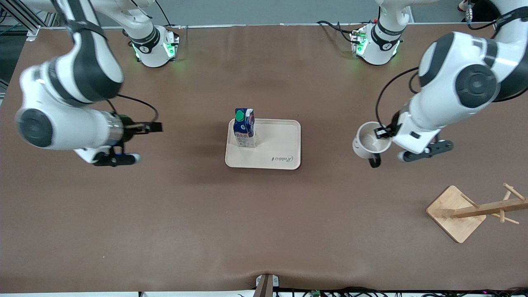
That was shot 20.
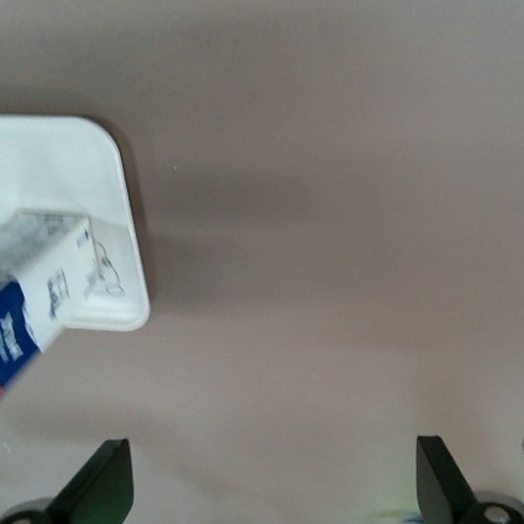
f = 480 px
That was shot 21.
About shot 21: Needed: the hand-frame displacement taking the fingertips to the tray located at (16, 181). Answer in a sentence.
Travel 25.2 centimeters left, 10.7 centimeters up and 29.3 centimeters forward.
